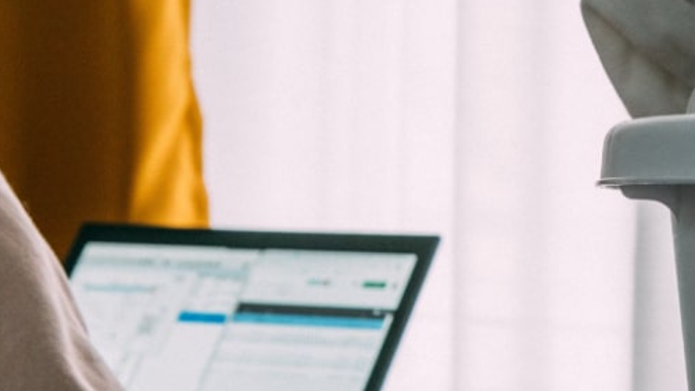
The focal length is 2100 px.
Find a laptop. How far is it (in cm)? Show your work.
Position in the image: (251, 329)
Edges: (79, 307), (396, 345)
Size in the image = √((396 − 79)² + (345 − 307)²) = 319 px
True size ≈ 26.9 cm
Distance = focal length × true size / size in the image = 2100 × 26.9 / 319 = 177.1 cm
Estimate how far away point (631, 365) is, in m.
2.082
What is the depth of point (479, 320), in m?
2.164
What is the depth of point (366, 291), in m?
1.744
